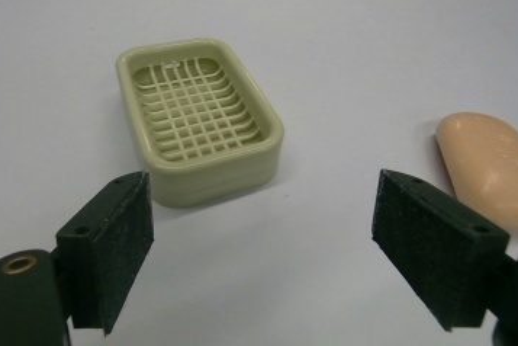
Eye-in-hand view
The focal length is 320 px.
the dish located at (199, 117) span across: 85 millimeters
range the soap located at (496, 167) to the dish located at (199, 117): 185 millimeters
